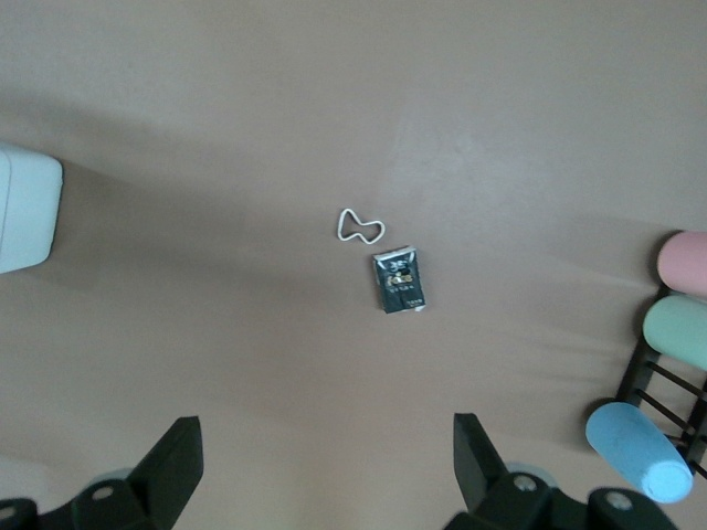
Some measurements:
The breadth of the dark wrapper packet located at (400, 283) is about 51 mm.
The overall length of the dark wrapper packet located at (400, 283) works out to 75 mm.
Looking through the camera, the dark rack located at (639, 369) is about 551 mm away.
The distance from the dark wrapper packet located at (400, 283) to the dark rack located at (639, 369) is 335 mm.
